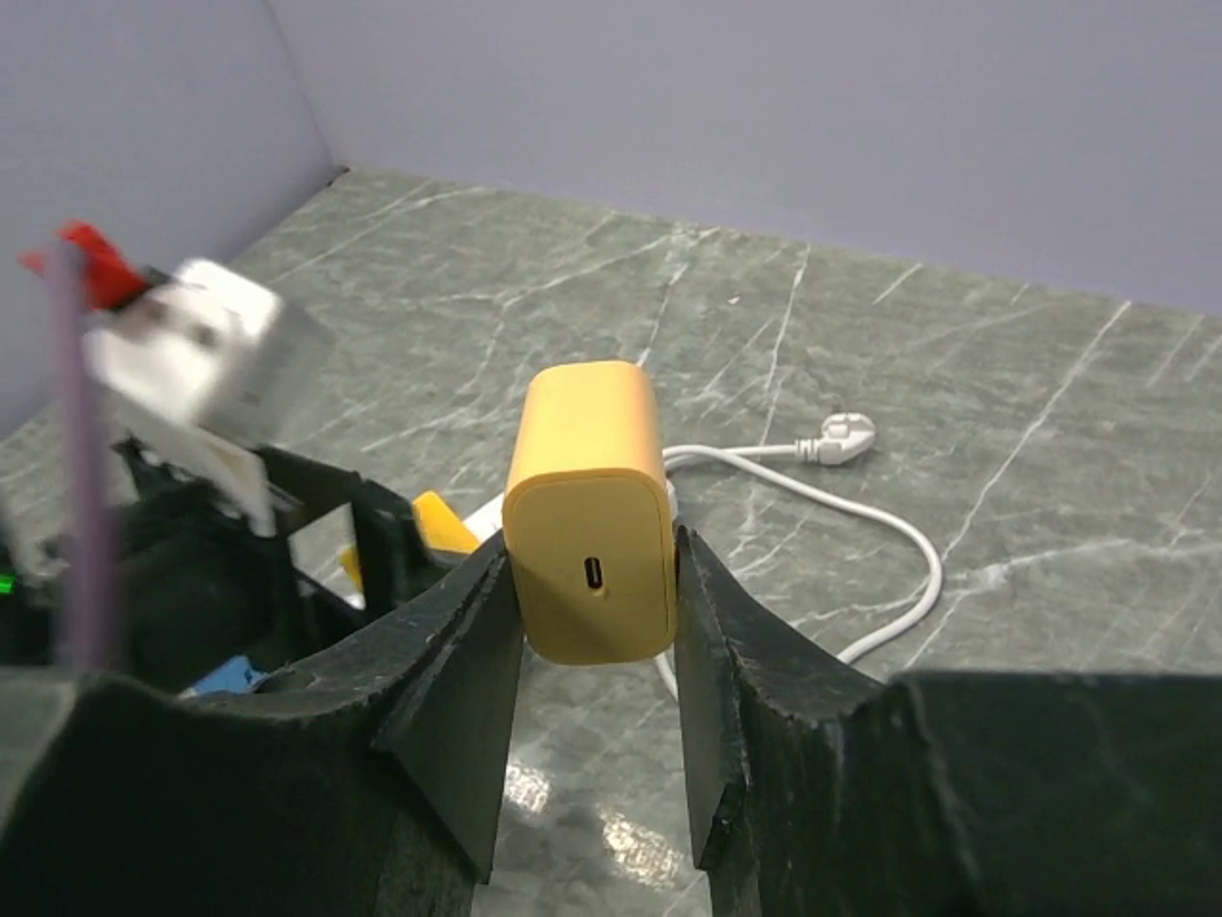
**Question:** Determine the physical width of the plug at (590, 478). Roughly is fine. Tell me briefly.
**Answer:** It's about 28 mm across.

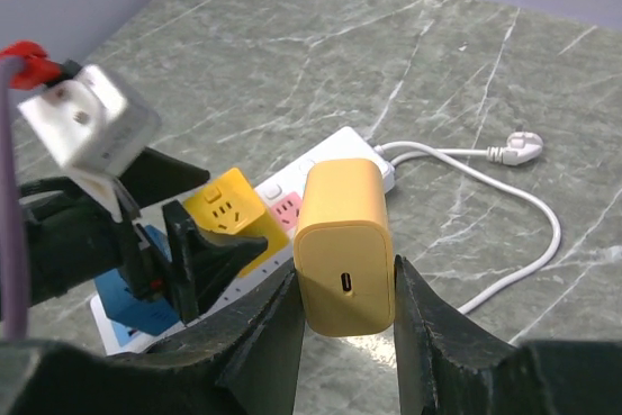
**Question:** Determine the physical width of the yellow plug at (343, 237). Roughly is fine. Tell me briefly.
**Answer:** It's about 27 mm across.

